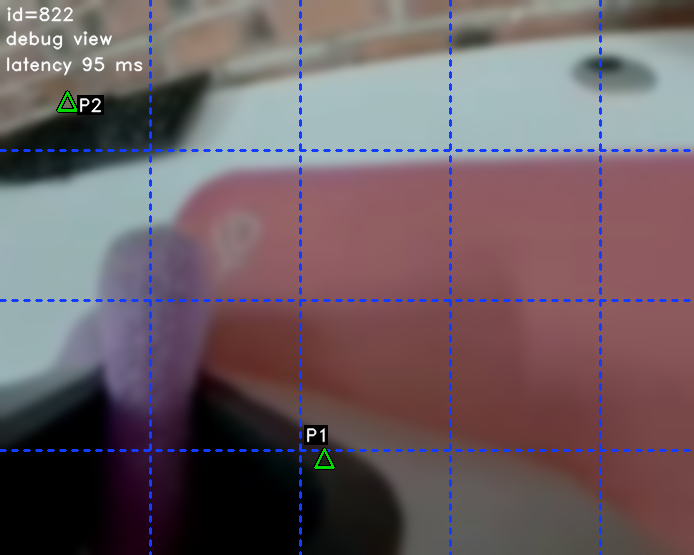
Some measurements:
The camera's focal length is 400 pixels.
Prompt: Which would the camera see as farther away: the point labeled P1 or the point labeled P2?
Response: The point labeled P2

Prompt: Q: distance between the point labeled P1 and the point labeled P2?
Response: 22.1 inches

